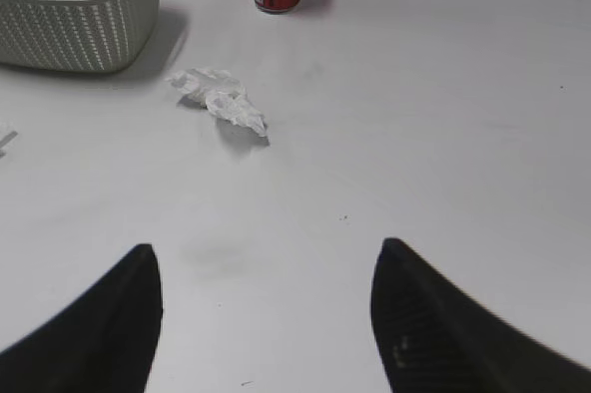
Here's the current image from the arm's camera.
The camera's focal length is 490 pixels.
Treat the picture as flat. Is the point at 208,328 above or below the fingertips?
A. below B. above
A
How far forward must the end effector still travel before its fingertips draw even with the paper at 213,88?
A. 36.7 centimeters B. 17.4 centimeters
A
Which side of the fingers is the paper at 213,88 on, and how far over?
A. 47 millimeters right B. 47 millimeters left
B
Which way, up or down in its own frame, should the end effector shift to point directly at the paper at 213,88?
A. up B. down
B
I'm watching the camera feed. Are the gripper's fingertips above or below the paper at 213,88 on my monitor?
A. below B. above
A
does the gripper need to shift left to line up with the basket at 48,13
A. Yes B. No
A
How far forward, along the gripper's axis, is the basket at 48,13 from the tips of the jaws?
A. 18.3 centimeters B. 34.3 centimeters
B
